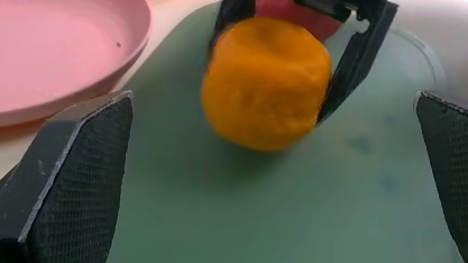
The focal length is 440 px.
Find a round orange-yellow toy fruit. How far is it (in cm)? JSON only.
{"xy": [268, 74], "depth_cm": 20.8}
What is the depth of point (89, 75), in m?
0.291
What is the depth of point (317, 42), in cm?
23.1
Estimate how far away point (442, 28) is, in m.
0.379
